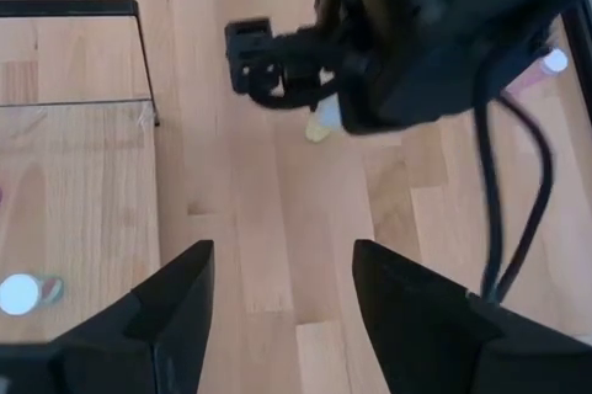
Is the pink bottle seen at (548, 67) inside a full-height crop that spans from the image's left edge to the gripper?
No
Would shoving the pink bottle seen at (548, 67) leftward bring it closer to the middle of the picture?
Yes
